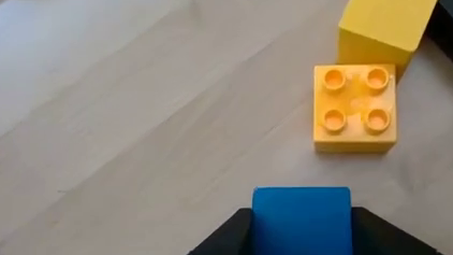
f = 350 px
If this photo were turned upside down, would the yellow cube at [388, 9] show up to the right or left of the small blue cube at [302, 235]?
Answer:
left
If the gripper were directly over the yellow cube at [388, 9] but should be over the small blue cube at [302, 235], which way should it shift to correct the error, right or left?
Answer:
left
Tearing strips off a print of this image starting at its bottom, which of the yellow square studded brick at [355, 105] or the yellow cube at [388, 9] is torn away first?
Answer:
the yellow square studded brick
